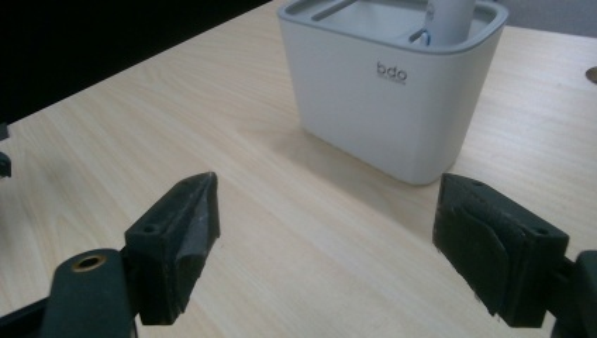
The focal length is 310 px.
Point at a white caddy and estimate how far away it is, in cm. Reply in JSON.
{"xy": [383, 99], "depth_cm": 19.9}
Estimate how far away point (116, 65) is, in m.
0.587
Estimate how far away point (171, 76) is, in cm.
43.4
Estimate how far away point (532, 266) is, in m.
0.065
